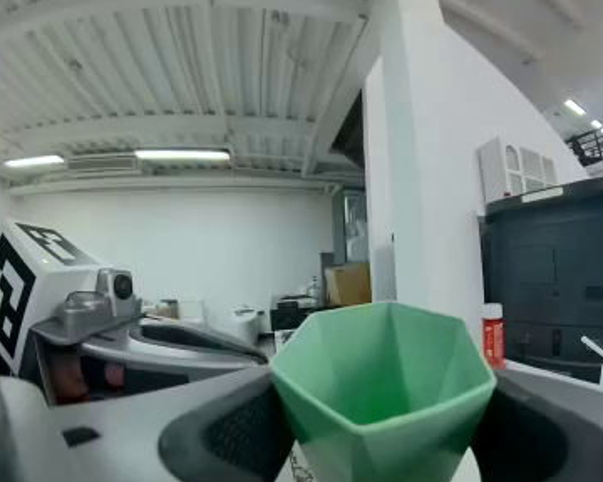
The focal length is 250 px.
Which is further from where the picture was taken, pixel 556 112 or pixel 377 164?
pixel 556 112

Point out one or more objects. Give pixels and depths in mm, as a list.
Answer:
- green faceted cup (382,402): 97 mm

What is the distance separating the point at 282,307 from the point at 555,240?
1.663 m

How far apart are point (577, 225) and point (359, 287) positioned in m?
1.489

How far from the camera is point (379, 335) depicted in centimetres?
9.7

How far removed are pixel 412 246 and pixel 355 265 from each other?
44.87 inches

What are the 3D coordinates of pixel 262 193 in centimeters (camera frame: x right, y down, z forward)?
(-67.8, -79.9, 440.3)

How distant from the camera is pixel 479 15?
111.72 inches

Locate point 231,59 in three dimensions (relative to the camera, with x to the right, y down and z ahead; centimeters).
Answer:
(-69.3, -155.1, 201.6)

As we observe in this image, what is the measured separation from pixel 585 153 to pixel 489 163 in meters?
4.807

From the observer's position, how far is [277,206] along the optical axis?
4.385 m

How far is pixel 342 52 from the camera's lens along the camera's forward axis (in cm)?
161.9

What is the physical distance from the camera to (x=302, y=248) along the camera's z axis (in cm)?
431.8

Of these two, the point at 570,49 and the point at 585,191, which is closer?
the point at 585,191

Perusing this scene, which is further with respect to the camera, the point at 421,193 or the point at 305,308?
the point at 305,308

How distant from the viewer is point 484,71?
2.016 metres

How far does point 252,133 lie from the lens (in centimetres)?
303.5

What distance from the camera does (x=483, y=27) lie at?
304.0cm
